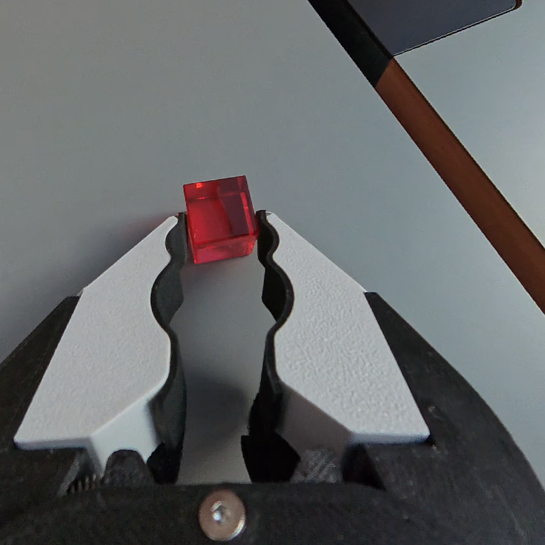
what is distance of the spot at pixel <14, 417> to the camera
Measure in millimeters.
63 mm

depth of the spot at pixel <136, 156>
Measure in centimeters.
16.1 cm

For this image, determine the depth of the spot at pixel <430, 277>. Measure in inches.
6.7 in

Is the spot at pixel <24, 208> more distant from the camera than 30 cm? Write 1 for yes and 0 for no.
0

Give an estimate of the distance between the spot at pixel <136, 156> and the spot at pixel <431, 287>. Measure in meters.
0.139 m

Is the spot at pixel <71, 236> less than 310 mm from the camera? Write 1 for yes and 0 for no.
1

